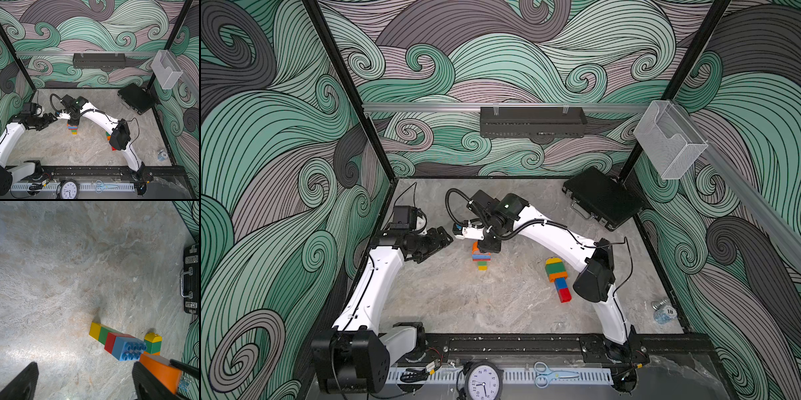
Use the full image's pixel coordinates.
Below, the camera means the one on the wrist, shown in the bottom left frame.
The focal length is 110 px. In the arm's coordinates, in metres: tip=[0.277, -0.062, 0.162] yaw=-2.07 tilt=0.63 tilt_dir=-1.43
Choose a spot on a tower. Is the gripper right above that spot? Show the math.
Tower: pixel (113, 340)
Spot straight below the gripper: (46, 321)
Gap right in the picture ~ 0.095 m
Gap up in the picture ~ -0.023 m
Picture right, in the arm's axes = (cos(yaw), sin(yaw)) = (cos(-2.07), sin(-2.07)) = (-0.479, -0.878)
Picture up, in the arm's axes = (-sin(yaw), cos(yaw)) = (0.878, -0.479)
Move = gap right * picture right + gap up * picture up = 0.095 * (-0.479, -0.878) + (-0.023) * (0.878, -0.479) = (-0.066, -0.072) m
New position = tip + move = (0.277, -0.062) + (-0.066, -0.072) = (0.211, -0.134) m
Length of the move = sqrt((-0.066)**2 + (-0.072)**2) = 0.098 m
Lined up (within 0.02 m)? 0.098 >= 0.02, so no
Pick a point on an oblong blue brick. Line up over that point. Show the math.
Oblong blue brick: pixel (128, 349)
Spot straight below the gripper: (46, 321)
Gap right in the picture ~ 0.104 m
Gap up in the picture ~ -0.030 m
Picture right, in the arm's axes = (cos(yaw), sin(yaw)) = (cos(-2.07), sin(-2.07)) = (-0.479, -0.878)
Picture up, in the arm's axes = (-sin(yaw), cos(yaw)) = (0.878, -0.479)
Move = gap right * picture right + gap up * picture up = 0.104 * (-0.479, -0.878) + (-0.030) * (0.878, -0.479) = (-0.076, -0.077) m
New position = tip + move = (0.277, -0.062) + (-0.076, -0.077) = (0.201, -0.139) m
Length of the move = sqrt((-0.076)**2 + (-0.077)**2) = 0.108 m
Lined up before the move (within 0.02 m)? 0.108 >= 0.02, so no
